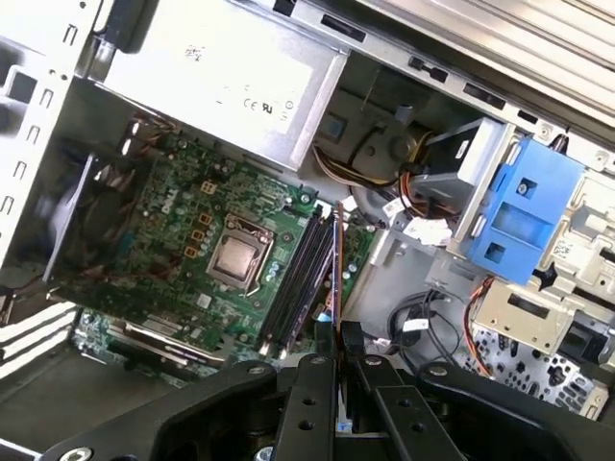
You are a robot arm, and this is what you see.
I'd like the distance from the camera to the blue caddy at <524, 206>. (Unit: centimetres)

About 22.8 centimetres.

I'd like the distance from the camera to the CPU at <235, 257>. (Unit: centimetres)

About 38.0 centimetres.

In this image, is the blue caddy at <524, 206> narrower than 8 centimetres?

Yes.

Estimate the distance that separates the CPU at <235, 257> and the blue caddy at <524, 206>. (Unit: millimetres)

About 257 millimetres.

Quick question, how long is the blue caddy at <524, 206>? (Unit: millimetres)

About 81 millimetres.

